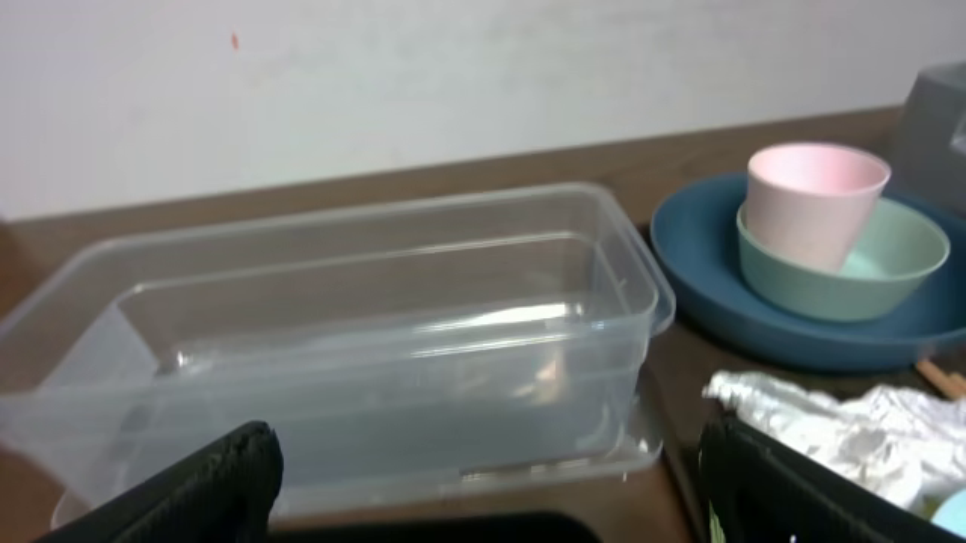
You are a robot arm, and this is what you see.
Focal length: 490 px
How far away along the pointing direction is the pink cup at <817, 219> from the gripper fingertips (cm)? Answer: 20.5 centimeters
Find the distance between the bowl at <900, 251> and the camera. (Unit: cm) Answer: 32.0 centimeters
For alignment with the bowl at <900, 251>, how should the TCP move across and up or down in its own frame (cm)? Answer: 27.3 centimeters right, then 5.6 centimeters down
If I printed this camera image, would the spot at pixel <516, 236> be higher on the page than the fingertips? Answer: yes
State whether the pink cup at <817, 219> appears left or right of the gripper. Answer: right
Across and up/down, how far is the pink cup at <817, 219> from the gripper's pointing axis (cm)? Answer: 19.8 centimeters right, then 2.7 centimeters down
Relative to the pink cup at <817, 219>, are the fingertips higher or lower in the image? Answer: lower
